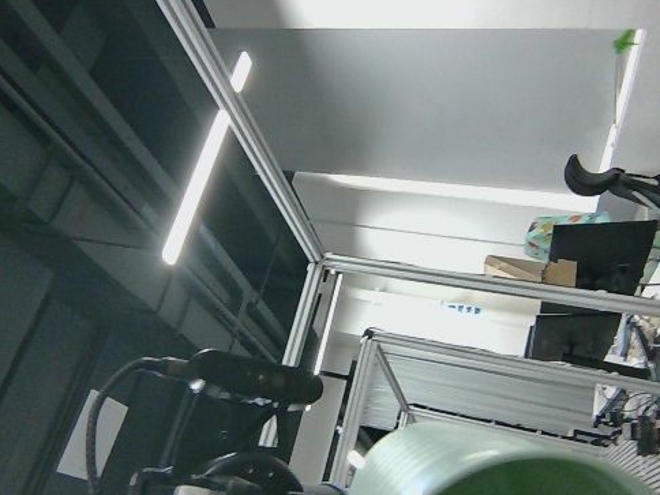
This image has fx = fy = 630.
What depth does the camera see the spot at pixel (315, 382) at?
about 39 cm
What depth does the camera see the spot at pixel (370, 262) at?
about 141 cm
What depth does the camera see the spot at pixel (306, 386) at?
about 38 cm
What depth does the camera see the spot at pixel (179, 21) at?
about 85 cm
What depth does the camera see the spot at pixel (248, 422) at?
about 37 cm
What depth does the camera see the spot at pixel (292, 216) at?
about 125 cm
